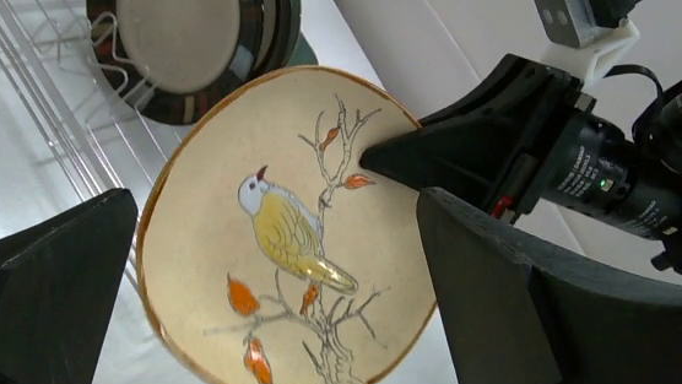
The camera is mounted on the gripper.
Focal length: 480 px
<question>Would pulling the black-rimmed plate at pixel (177, 3) to the right bring it closer to the centre of the photo?</question>
<answer>yes</answer>
<question>If x were measured leftward from the right edge, which of the black-rimmed plate at pixel (177, 3) and the image centre would have the higher x, the object or the centre?</question>
<answer>the object</answer>
